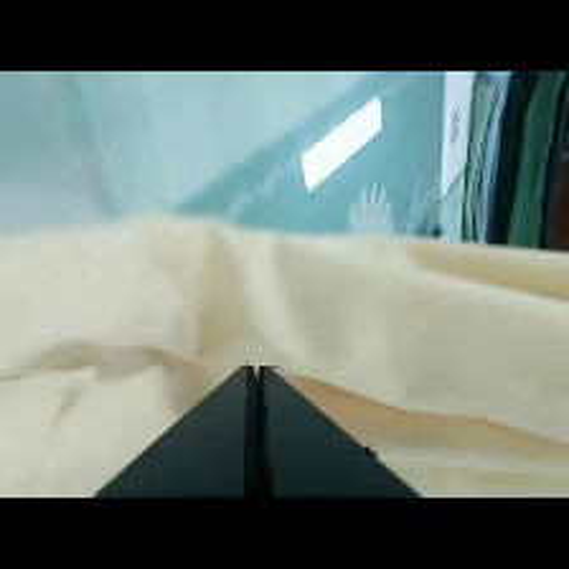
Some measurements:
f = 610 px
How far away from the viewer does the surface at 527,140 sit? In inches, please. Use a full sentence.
Relative to the camera, the surface at 527,140 sits at a depth of 28.7 in.
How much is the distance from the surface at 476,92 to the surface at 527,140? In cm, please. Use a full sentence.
distance from the surface at 476,92 to the surface at 527,140 is roughly 13.6 cm
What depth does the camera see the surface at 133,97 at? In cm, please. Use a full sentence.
The surface at 133,97 lies at roughly 22.8 cm from the camera.
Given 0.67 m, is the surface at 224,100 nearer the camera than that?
Yes.
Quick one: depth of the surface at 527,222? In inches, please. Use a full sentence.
The range from the camera to the surface at 527,222 is 31.3 in.
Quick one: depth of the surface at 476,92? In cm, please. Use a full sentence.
Looking through the camera, the surface at 476,92 is about 63.4 cm away.
